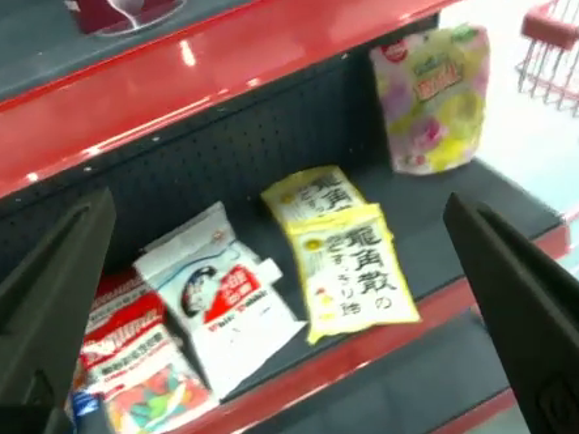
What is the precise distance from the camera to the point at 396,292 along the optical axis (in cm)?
54.0

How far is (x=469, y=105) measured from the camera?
66.2 cm

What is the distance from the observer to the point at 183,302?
54.3 centimetres

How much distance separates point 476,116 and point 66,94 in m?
0.61

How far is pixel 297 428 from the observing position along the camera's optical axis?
32.87 inches

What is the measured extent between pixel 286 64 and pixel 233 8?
40 millimetres

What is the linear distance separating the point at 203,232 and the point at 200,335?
0.490 feet

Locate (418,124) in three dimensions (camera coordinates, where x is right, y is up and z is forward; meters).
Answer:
(0.188, 0.134, 0.655)

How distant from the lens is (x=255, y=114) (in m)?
0.62

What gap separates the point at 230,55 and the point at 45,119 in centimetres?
9.9

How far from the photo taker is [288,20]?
0.762ft

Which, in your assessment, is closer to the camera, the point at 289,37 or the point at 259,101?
the point at 289,37

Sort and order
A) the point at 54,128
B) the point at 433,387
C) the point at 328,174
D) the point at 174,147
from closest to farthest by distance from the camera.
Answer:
the point at 54,128 < the point at 174,147 < the point at 328,174 < the point at 433,387

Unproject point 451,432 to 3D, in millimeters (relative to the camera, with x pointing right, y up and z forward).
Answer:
(305, -408, 839)

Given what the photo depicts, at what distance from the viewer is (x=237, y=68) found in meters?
0.23

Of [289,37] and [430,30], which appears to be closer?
[289,37]

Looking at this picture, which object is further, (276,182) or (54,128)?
(276,182)

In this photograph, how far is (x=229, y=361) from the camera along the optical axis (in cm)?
51.4

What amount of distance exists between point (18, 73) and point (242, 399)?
0.42 m

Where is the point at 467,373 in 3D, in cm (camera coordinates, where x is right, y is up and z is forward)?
(34.5, -30.7, 87.1)

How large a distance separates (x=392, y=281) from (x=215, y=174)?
0.30 meters

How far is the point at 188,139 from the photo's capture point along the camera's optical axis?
60.1 centimetres

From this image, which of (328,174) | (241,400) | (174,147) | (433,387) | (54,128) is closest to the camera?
(54,128)
